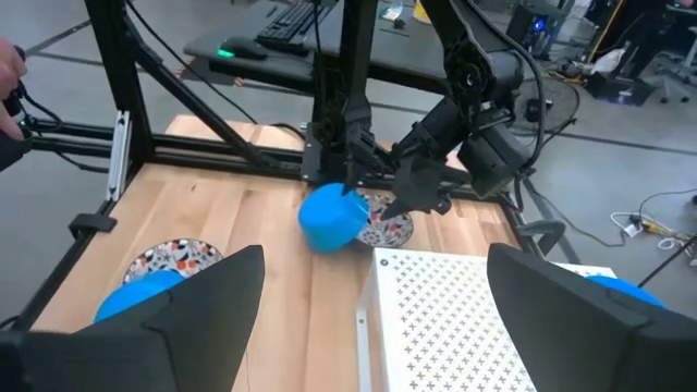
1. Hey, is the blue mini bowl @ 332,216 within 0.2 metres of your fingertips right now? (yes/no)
no
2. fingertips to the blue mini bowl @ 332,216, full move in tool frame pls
left: 0.030 metres, down: 0.156 metres and forward: 0.392 metres
